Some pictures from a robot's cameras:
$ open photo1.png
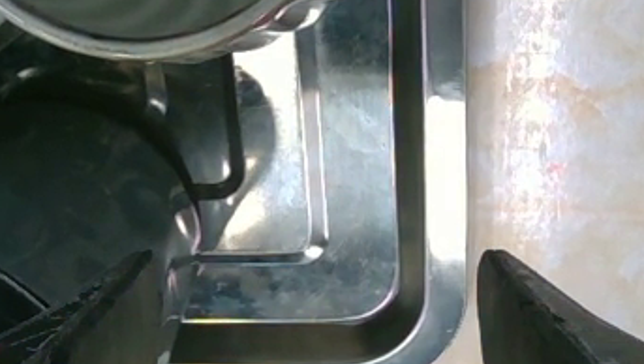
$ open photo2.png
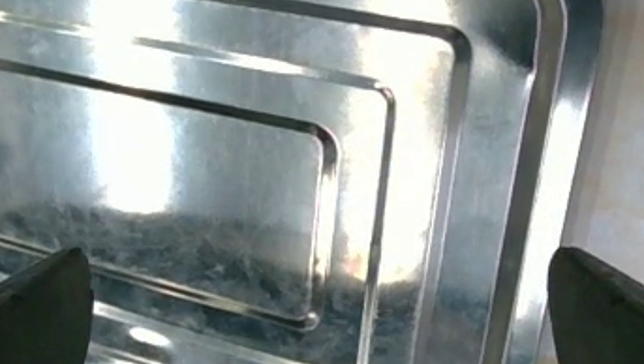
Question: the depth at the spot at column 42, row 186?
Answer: ~362 millimetres

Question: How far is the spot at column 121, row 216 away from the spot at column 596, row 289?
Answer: ~261 millimetres

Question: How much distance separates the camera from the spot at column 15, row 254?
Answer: ~382 millimetres

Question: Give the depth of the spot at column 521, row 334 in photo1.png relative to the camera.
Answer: ~117 millimetres

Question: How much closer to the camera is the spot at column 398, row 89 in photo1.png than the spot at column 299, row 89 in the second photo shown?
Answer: 73 millimetres

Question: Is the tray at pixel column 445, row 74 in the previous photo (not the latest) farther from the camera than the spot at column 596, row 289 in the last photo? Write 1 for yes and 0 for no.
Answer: 1

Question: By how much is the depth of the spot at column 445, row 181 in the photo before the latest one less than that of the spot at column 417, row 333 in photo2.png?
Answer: 88 millimetres

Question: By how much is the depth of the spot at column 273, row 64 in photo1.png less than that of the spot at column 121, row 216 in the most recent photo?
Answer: 122 millimetres

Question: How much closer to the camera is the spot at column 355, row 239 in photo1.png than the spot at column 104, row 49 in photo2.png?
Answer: 76 millimetres

